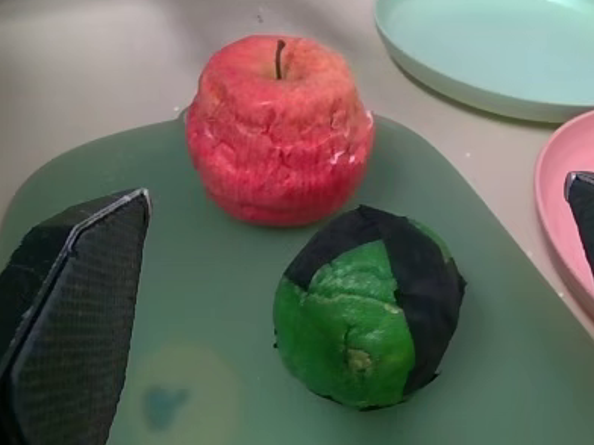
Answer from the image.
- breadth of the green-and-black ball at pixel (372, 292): 5.4 cm
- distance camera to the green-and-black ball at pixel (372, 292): 17.8 cm
